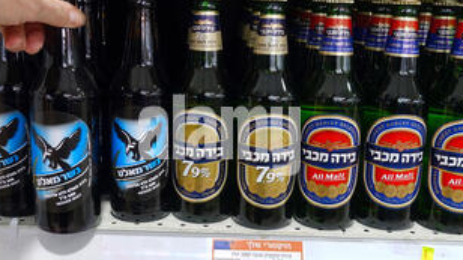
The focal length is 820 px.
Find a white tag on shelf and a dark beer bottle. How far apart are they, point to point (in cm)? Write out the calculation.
White tag on shelf: at (257, 256), depth ~ 77.6 cm
Dark beer bottle: at (66, 134), depth ~ 76.2 cm
Offset in the image plane ~ 21.1 cm
Depth offset = 77.6 - 76.2 = 1.4 cm
Distance = sqrt(offset in the image plane**2 + depth offset**2) = sqrt(21.1**2 + 1.4**2) = 21.1 cm
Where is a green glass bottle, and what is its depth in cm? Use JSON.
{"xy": [331, 125], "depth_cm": 78.9}
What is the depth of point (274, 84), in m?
0.800
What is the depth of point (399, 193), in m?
0.806
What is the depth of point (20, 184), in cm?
81.7
